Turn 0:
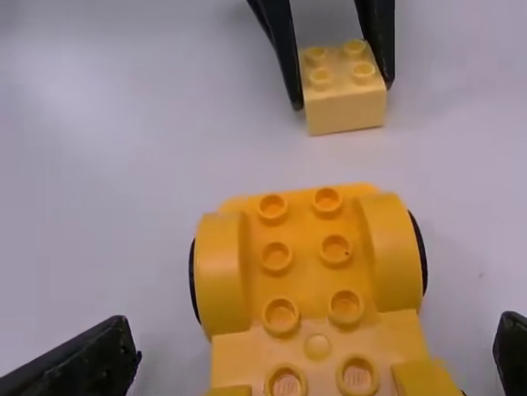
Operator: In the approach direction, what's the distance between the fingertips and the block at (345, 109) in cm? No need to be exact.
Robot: 8 centimeters
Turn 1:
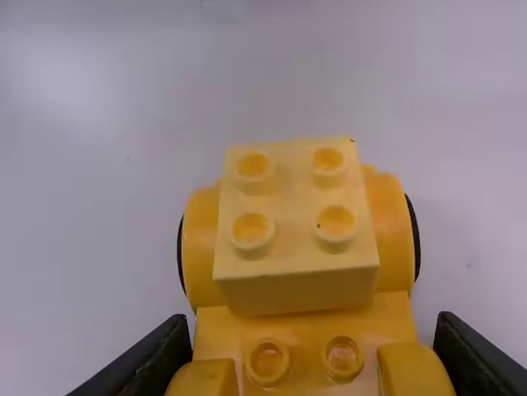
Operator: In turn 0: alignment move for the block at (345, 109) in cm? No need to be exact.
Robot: Right by 1 centimeter, up by 4 centimeters
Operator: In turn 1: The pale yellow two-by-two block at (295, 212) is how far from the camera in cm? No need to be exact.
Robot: 8 centimeters
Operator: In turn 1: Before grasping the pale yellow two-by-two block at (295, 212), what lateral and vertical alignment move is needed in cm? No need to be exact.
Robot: Left by 0 centimeters, up by 3 centimeters
